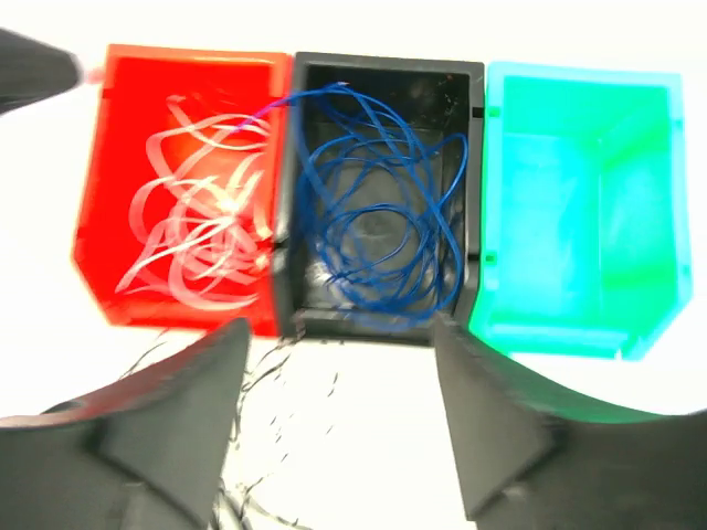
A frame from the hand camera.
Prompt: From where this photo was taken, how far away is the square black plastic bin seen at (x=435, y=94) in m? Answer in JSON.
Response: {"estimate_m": 0.281}

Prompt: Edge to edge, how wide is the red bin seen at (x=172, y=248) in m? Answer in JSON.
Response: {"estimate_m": 0.122}

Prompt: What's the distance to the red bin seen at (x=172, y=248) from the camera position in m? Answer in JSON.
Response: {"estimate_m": 0.306}

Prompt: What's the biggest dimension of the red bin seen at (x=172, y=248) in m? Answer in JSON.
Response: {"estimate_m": 0.178}

